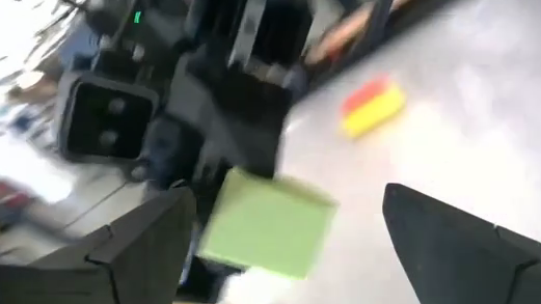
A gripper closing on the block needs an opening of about 38 millimetres.
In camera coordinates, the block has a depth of 110 millimetres.
